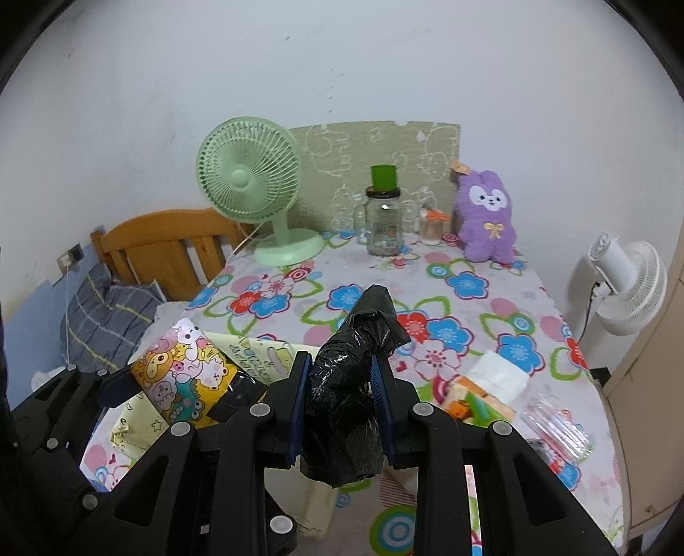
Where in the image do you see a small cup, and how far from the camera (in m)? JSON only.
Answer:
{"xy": [431, 228], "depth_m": 0.558}

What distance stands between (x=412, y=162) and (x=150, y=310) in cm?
97.3

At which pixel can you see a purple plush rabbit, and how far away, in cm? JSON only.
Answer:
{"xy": [484, 218], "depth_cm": 47.6}

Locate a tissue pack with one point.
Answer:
[487, 388]

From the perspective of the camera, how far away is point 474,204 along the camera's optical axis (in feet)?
1.60

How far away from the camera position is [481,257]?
49.4 cm

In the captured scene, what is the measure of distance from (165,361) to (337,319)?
0.996 feet

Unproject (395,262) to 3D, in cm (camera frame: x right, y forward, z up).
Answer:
(11.4, 53.0, 6.3)

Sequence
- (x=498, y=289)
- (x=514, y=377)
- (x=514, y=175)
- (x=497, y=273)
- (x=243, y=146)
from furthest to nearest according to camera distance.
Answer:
(x=514, y=175), (x=497, y=273), (x=498, y=289), (x=243, y=146), (x=514, y=377)

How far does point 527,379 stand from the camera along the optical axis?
9.70 inches

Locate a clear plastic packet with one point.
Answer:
(556, 428)

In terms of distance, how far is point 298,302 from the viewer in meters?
0.45

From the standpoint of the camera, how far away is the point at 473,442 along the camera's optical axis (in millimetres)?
65

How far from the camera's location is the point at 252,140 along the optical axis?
37.9 cm

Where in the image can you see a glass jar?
(384, 227)

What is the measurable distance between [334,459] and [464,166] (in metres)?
0.64

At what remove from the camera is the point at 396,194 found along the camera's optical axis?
48.5cm

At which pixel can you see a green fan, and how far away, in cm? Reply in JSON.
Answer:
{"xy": [257, 201], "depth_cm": 44.9}

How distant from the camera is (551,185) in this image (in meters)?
0.48

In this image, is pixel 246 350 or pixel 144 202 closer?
pixel 246 350

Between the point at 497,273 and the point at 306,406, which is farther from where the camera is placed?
the point at 497,273

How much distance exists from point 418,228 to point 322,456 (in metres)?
0.62

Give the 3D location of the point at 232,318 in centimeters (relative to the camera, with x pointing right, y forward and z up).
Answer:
(-18.6, 43.2, -4.5)
